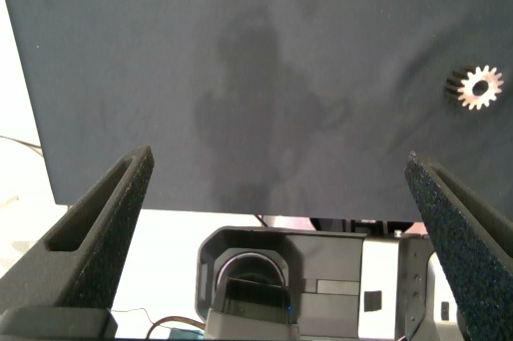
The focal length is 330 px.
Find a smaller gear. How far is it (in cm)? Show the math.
Location: (473, 84)
Edges: (458, 70), (495, 100)
Size in pixels = sqrt((495 - 458)^2 + (100 - 70)^2) = 48 px
Real size ≈ 4.6 cm
Distance from the camera = focal length * real size / size in pixels = 330 * 4.6 / 48 = 31.6 cm
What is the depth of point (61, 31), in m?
0.318
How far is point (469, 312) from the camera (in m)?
0.087
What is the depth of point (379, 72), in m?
0.331
